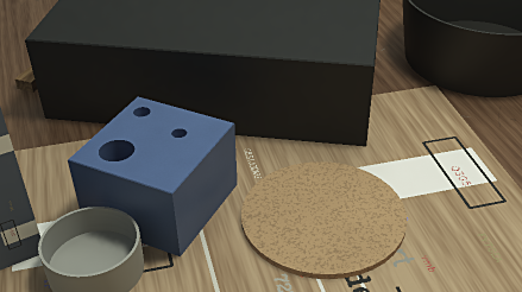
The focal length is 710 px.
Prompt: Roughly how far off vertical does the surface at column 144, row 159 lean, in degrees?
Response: 90

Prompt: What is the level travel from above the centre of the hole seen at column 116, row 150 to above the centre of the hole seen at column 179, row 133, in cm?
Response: 4

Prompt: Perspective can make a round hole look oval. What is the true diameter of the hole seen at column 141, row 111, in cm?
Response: 1

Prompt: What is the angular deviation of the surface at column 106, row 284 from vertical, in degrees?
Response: 1

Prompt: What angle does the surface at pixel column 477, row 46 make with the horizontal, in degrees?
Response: 83

